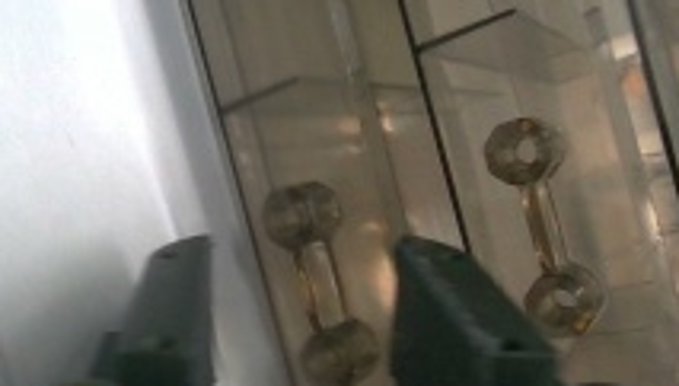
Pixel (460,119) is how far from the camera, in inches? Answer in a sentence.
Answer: Seen from the camera, pixel (460,119) lies at a depth of 5.0 inches.
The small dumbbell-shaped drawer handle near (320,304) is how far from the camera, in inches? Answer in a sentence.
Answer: Seen from the camera, the small dumbbell-shaped drawer handle near (320,304) lies at a depth of 5.3 inches.
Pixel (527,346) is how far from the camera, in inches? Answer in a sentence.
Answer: Seen from the camera, pixel (527,346) lies at a depth of 2.9 inches.
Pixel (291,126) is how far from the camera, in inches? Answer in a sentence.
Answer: Seen from the camera, pixel (291,126) lies at a depth of 5.5 inches.
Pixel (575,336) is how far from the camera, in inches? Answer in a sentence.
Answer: Seen from the camera, pixel (575,336) lies at a depth of 4.8 inches.
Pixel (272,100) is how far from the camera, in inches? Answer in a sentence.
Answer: Seen from the camera, pixel (272,100) lies at a depth of 5.6 inches.
